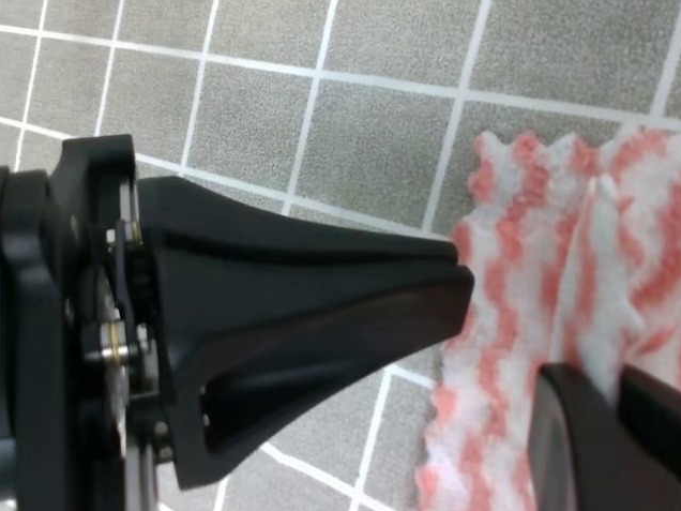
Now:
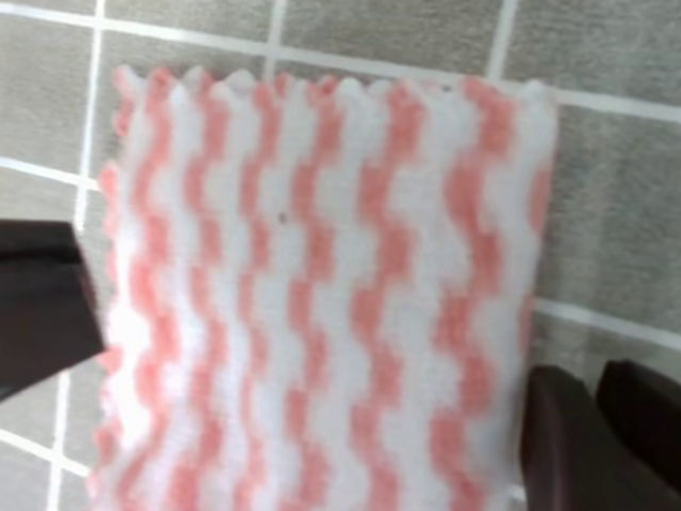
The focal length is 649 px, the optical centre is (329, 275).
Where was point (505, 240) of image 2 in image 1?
out of view
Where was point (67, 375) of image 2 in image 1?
[381, 414]
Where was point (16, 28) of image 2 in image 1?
[373, 97]
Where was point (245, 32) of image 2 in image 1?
[625, 105]
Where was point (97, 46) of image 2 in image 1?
[457, 114]
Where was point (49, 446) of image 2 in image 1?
[351, 483]
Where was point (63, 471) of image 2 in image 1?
[360, 506]
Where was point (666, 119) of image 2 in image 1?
out of view
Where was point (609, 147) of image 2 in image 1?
out of view
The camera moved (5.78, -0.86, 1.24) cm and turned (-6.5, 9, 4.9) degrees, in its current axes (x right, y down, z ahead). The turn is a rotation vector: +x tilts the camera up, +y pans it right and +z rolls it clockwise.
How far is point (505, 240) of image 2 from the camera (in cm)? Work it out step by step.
Same point in image 1: out of view, so can't triangulate
Depth: about 11.1 cm
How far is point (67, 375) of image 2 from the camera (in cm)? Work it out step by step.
Same point in image 1: (381, 414)
Lens distortion: small
Without the rotation = (381, 414) rotated by (6.5, -9, -4.9) degrees = (287, 338)
Parallax in x = 287 - 67 = 220 px
Pixels from centre = 287 - 329 = -42 px
Depth = (focal length * move right - pixels from centre * move ahead) / parallax = (649 * 5.78 - (-42) * 1.24) / 220 = (3751.22 - (-52.08)) / 220 = 3803.3 / 220 = 17.3 cm
